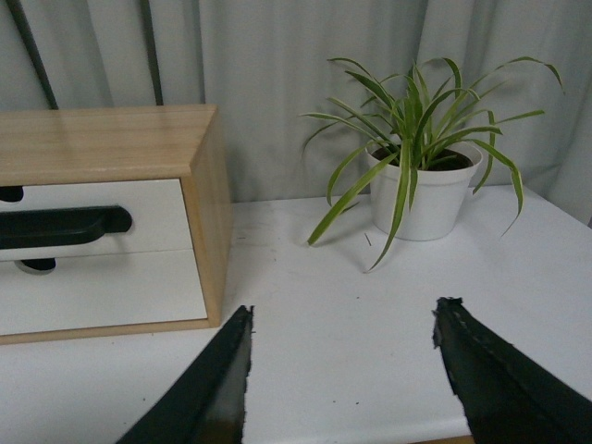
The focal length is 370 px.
Range to the point at (x=141, y=411)? It's about 36.3 cm away.
The point at (x=356, y=213) or the point at (x=572, y=328), which one's closer? The point at (x=572, y=328) is the nearer one.
Give me the direct distance from the point at (x=356, y=213) to the point at (x=141, y=411). Around 48.8 cm.
